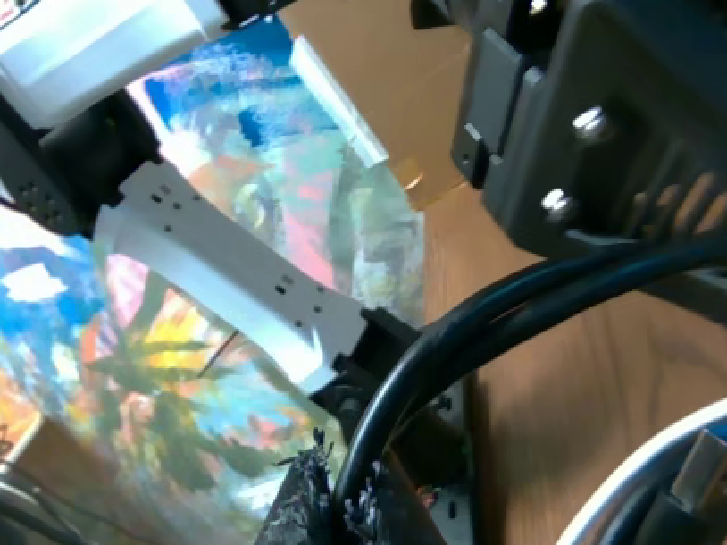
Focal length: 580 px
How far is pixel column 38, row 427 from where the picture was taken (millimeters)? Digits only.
1382

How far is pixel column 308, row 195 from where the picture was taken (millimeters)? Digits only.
1013

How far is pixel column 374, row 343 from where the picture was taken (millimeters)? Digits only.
439

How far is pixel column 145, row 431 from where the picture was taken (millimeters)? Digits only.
1411

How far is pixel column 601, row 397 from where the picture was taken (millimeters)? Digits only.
477

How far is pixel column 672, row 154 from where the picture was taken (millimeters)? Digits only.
109

